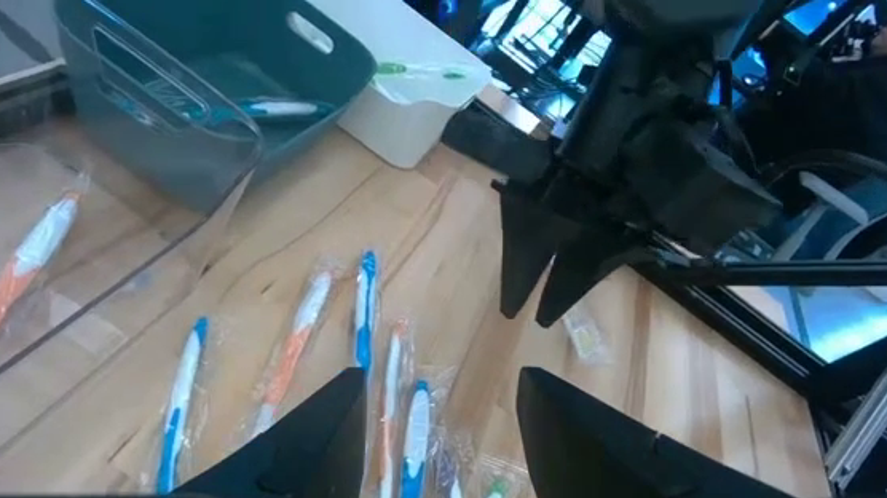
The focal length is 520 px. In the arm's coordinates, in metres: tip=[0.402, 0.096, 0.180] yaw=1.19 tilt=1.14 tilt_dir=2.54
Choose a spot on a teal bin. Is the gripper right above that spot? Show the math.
Teal bin: at (200, 94)
Spot straight below the gripper: below the picture
Gap right in the picture ≈ -0.090 m
Gap up in the picture ≈ 0.196 m
Picture right, in the arm's axes = (cos(yaw), sin(yaw)) = (cos(1.19), sin(1.19)) = (0.372, 0.928)
Picture up, in the arm's axes = (-sin(yaw), cos(yaw)) = (-0.928, 0.372)
Move = gap right * picture right + gap up * picture up = -0.090 * (0.372, 0.928) + 0.196 * (-0.928, 0.372) = (-0.215, -0.011) m
New position = tip + move = (0.402, 0.096) + (-0.215, -0.011) = (0.187, 0.085) m
Length of the move = sqrt((-0.215)^2 + (-0.011)^2) = 0.215 m
Lined up (within 0.02 m)? 0.215 >= 0.02, so no
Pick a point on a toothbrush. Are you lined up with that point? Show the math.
Toothbrush: at (174, 425)
Spot straight below the gripper: below the picture
Gap right in the picture ≈ -0.053 m
Gap up in the picture ≈ 0.064 m
Picture right, in the arm's axes = (cos(yaw), sin(yaw)) = (cos(1.19), sin(1.19)) = (0.372, 0.928)
Picture up, in the arm's axes = (-sin(yaw), cos(yaw)) = (-0.928, 0.372)
Move = gap right * picture right + gap up * picture up = -0.053 * (0.372, 0.928) + 0.064 * (-0.928, 0.372) = (-0.079, -0.025) m
New position = tip + move = (0.402, 0.096) + (-0.079, -0.025) = (0.323, 0.071) m
Length of the move = sqrt((-0.079)^2 + (-0.025)^2) = 0.083 m
Lined up (within 0.02 m)? 0.083 >= 0.02, so no
